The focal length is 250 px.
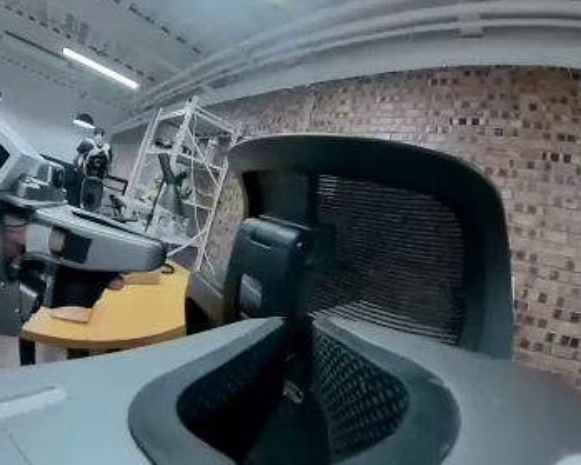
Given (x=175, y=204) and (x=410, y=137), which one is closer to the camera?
(x=175, y=204)

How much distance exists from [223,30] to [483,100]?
2732mm

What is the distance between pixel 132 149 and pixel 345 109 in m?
4.753

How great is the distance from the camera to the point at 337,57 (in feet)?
6.159

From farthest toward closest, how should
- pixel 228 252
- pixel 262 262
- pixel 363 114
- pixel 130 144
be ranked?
pixel 130 144 → pixel 228 252 → pixel 363 114 → pixel 262 262

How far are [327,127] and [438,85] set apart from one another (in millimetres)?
882

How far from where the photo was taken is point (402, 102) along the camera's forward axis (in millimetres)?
1490

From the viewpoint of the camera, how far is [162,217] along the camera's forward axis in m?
2.402

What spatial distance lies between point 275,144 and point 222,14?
115.67 inches

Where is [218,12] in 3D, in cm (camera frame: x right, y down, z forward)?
(-77.7, -226.2, 198.5)

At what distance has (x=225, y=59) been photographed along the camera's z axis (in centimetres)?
236.0

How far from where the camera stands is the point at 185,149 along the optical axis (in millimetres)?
2295

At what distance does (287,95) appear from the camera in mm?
2215

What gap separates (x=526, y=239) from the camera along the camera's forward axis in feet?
3.254

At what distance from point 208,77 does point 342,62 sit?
1.817 metres

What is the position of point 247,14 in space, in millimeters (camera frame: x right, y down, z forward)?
(-458, -2172, 1953)

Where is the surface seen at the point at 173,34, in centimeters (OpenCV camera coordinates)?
(-155.2, -251.4, 249.2)

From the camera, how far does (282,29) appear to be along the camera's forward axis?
5.290 ft

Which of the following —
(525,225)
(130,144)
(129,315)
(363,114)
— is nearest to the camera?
(129,315)

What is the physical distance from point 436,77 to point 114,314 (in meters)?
2.055

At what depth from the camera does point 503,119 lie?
107.8cm

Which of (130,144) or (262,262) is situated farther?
(130,144)

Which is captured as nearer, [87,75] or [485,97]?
[485,97]
